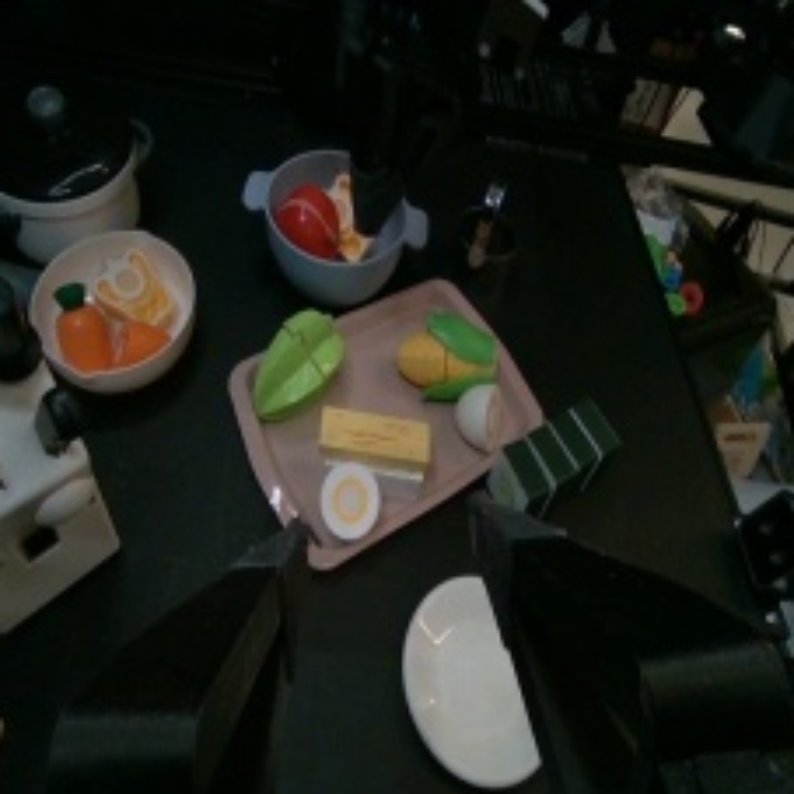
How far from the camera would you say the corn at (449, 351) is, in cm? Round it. Approx. 43 centimeters.
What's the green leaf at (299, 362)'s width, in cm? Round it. Approx. 5 centimeters.
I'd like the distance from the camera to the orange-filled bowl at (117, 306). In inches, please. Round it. Approx. 16 inches.
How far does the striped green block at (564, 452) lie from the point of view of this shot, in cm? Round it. Approx. 39 centimeters.
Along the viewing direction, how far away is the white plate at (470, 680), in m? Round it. Approx. 0.35 meters.
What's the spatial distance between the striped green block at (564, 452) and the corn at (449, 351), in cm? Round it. Approx. 11 centimeters.
